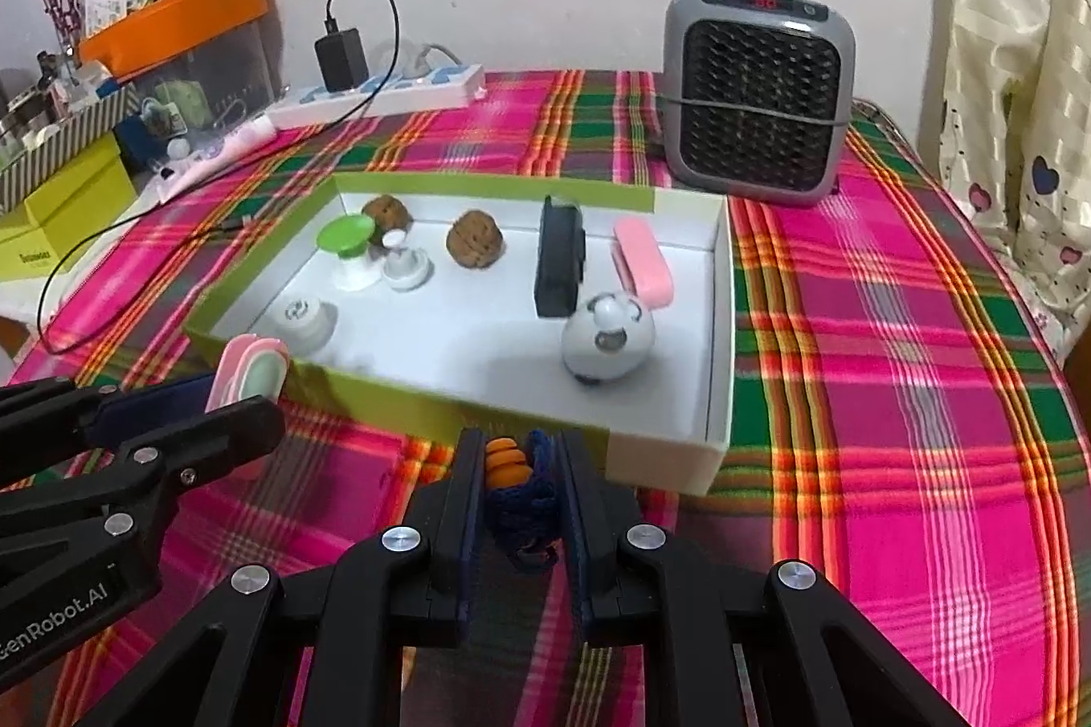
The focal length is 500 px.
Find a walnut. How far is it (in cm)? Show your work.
Pixel: (476, 242)
Edge pixels: (456, 221), (495, 261)
Span in the image = √((495 - 456)² + (261 - 221)²) = 56 px
Real span ≈ 2.8 cm
Distance = focal length · real span / span in the image = 500 · 2.8 / 56 = 25.0 cm
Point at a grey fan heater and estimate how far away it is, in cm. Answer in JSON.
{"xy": [757, 71], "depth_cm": 22.6}
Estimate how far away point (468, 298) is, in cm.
24.6
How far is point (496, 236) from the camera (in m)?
0.25
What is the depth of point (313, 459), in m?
0.19
